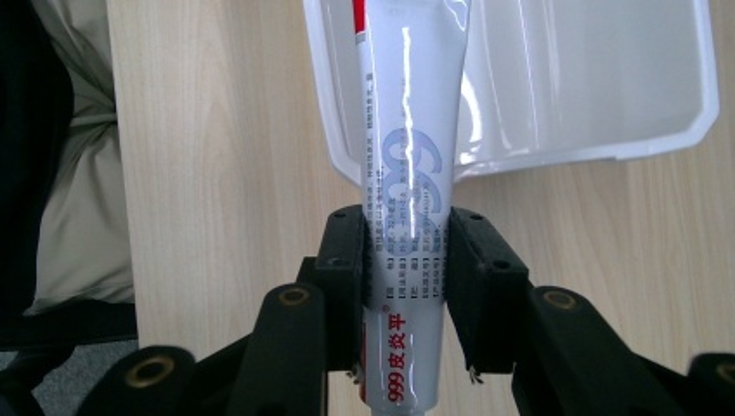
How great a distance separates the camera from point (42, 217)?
0.328 metres

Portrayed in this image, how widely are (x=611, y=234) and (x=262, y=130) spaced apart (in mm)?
287

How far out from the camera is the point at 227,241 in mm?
276

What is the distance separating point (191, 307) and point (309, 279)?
233 mm

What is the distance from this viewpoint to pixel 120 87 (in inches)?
10.64

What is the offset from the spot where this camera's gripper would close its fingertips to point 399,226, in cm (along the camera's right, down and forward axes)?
(-0.1, -0.2, -2.1)

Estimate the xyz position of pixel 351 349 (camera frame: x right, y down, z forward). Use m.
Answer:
(-0.003, 0.029, 0.078)

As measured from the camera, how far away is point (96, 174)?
1.134 ft

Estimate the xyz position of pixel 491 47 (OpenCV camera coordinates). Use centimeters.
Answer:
(9.8, -12.6, 29.5)

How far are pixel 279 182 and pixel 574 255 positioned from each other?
0.239 meters

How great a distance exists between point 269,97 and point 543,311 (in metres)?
0.256

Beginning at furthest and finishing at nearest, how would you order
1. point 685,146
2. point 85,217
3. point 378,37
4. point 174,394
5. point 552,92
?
point 85,217
point 552,92
point 685,146
point 378,37
point 174,394

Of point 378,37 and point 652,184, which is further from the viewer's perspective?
point 652,184

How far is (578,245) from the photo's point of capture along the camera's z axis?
30.1 cm

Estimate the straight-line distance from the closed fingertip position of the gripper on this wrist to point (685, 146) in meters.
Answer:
0.150

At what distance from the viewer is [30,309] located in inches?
14.37

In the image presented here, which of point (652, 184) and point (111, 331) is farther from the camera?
point (111, 331)

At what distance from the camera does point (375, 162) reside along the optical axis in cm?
9.2

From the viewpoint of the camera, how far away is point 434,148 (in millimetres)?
90

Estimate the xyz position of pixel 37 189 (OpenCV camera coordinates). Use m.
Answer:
(-0.286, -0.016, 0.324)

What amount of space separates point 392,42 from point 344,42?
0.218 m

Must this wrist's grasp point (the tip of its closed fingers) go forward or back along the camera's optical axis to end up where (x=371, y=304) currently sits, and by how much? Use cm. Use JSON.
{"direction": "back", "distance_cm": 1.8}

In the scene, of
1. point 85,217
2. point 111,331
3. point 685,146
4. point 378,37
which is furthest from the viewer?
point 111,331

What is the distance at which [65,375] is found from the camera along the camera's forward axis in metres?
0.884

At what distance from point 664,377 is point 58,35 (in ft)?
1.604

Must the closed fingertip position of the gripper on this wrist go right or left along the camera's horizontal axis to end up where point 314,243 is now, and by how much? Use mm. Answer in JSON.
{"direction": "left", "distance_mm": 48}

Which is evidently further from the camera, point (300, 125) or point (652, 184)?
point (652, 184)
